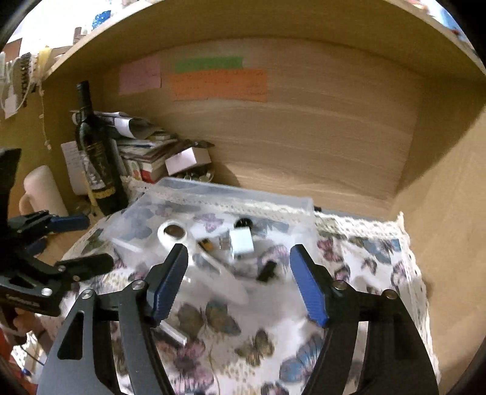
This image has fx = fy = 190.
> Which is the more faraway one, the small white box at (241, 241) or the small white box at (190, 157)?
small white box at (190, 157)
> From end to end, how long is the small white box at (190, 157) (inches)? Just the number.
3.7
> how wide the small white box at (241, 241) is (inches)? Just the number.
1.2
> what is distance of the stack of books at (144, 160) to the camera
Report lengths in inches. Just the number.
12.8
